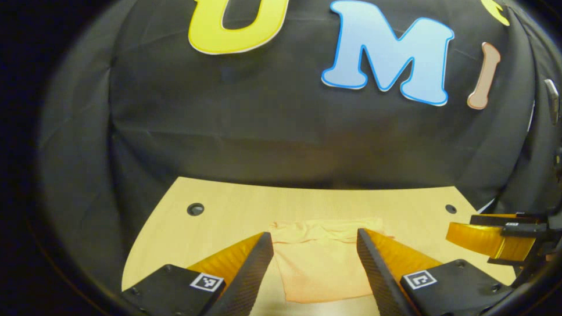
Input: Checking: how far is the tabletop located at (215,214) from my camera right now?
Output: Estimated at 22.3 inches.
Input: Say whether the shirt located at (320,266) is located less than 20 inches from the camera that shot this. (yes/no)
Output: Yes.
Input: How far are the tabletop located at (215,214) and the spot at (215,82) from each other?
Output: Around 18.3 inches.
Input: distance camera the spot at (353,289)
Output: About 11.4 inches.
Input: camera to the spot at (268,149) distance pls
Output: 23.0 inches from the camera.
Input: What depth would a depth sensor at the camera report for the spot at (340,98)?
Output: 18.4 inches.
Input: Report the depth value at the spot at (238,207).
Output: Maybe 23.6 inches.
